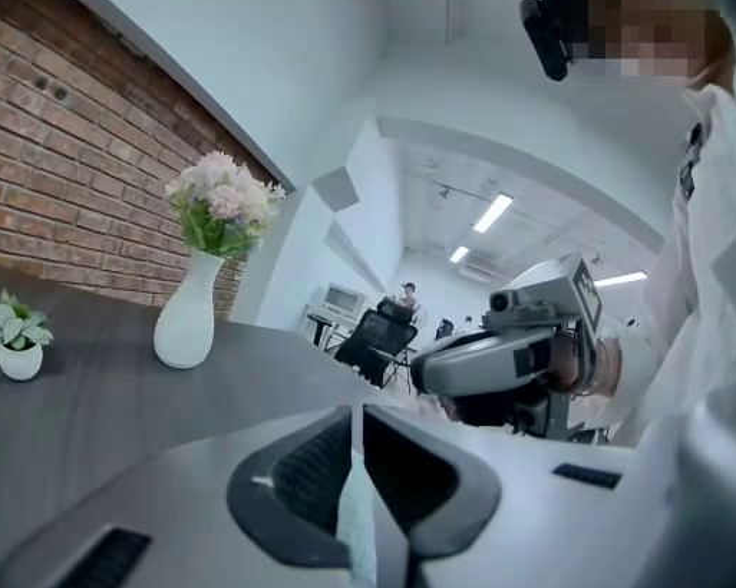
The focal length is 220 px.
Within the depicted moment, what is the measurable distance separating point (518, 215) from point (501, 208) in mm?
576

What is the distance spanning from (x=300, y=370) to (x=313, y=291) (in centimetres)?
162.4

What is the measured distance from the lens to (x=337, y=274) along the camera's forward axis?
2558 mm

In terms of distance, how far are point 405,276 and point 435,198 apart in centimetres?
202.8

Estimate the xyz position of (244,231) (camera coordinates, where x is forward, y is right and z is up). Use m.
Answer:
(0.271, -0.171, 0.089)

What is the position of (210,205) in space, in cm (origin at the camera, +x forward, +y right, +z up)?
(21.5, -18.8, 10.9)

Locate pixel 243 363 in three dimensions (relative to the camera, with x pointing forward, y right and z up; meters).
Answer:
(0.407, -0.265, -0.148)

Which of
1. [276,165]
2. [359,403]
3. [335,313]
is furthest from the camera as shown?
[335,313]

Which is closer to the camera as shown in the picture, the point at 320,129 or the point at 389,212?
the point at 320,129

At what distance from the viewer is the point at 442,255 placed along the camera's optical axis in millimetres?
4971

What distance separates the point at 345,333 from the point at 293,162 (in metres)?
2.41

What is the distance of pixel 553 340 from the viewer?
0.13m

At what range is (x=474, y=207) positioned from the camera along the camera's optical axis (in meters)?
3.28

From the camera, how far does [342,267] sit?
262.2 cm

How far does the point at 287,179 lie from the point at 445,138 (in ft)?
3.31

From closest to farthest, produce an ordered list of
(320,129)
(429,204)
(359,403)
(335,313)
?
(359,403)
(320,129)
(335,313)
(429,204)

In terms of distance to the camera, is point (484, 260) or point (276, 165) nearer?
point (276, 165)

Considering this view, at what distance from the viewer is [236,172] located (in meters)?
0.23

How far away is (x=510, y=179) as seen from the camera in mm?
2387

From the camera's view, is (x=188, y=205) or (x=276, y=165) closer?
(x=188, y=205)

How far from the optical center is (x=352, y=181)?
4.000ft

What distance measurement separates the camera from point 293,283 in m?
1.30

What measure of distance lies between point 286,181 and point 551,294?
1.22 metres
